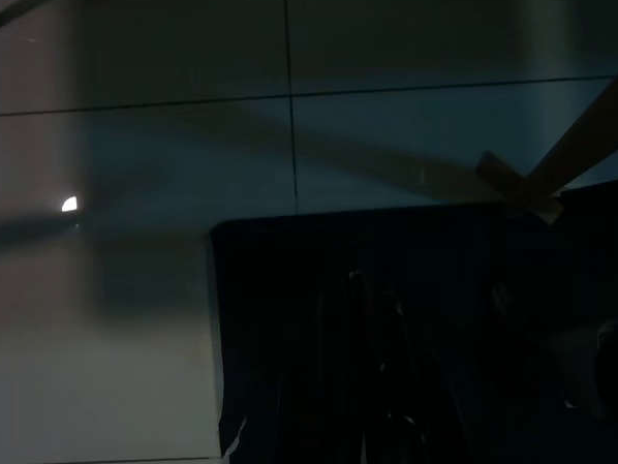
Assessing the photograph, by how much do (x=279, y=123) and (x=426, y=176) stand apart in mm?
259

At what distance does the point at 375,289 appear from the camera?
8.9cm

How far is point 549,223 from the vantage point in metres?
0.67

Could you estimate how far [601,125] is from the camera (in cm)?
36.1

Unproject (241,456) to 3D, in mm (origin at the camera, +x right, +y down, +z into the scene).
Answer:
(-106, 358, 669)

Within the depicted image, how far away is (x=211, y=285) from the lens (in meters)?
0.68

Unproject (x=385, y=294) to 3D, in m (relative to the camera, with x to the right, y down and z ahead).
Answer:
(0.017, 0.013, 0.087)

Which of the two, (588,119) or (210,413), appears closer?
(588,119)

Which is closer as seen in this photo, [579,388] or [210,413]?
[579,388]

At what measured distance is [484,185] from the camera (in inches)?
26.67

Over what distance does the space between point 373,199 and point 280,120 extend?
20.6 cm

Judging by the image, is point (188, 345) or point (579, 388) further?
point (188, 345)

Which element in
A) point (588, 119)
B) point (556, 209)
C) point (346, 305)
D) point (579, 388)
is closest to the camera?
point (346, 305)

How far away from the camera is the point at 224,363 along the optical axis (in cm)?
67.6

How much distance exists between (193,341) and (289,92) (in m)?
0.44

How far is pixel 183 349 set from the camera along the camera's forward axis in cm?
67.8

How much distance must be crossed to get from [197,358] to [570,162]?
58.4cm

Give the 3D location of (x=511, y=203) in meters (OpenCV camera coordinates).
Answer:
(0.314, -0.045, 0.638)

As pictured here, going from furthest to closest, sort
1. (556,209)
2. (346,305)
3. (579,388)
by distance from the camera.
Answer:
(556,209), (579,388), (346,305)

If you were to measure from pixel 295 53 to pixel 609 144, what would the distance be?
50.1 centimetres

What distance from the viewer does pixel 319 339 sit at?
3.09 inches

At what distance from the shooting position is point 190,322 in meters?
0.68

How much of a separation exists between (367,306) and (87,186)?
2.394 feet
